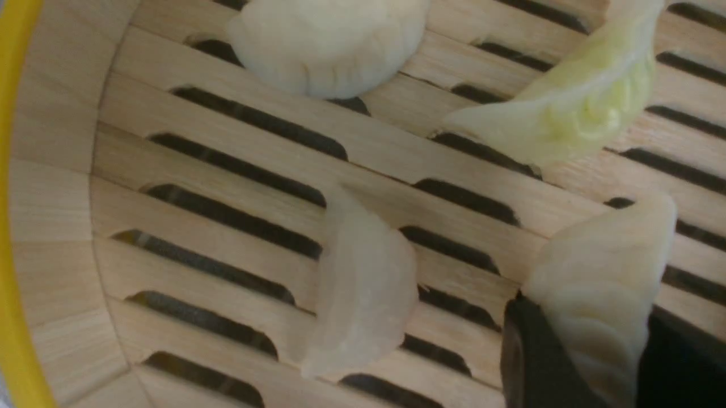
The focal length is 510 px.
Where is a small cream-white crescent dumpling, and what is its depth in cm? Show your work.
Pixel: (324, 47)
Edges: (233, 49), (416, 49)
Span in the image = 416 - 233 = 183 px
Real span: about 4.8 cm
Distance = focal length * real span / span in the image = 510 * 4.8 / 183 = 13.4 cm
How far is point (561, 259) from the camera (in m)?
0.116
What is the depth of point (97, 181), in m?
0.139
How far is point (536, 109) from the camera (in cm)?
11.8
